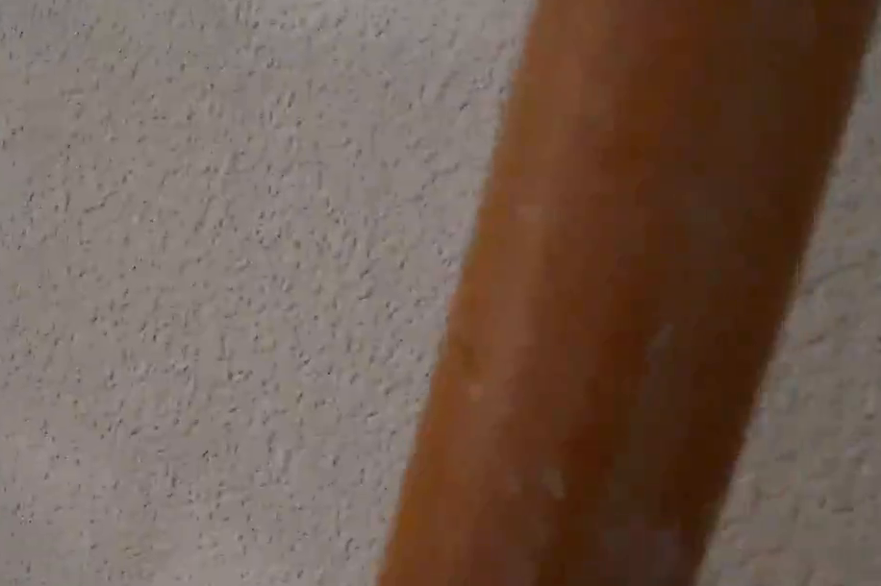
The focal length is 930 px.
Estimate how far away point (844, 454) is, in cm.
18.8
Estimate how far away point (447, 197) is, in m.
0.218
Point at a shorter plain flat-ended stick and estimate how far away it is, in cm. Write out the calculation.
Position in the image: (679, 101)
Endpoints: (481, 208), (789, 294)
Span in the image = √((789 − 481)² + (294 − 208)²) = 320 px
True span ≈ 2.5 cm
Distance from the camera = focal length × true span / span in the image = 930 × 2.5 / 320 = 7.3 cm
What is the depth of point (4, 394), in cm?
30.2
